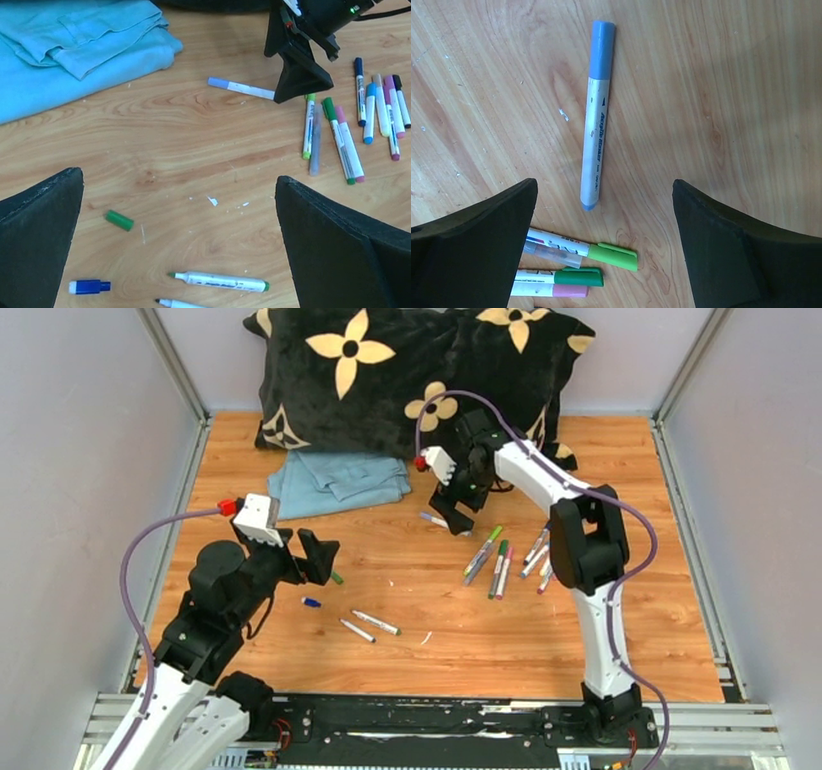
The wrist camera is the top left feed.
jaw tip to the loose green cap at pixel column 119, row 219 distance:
23 centimeters
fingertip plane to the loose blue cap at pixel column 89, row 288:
1 centimeter
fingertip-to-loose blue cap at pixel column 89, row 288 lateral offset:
9 centimeters to the left
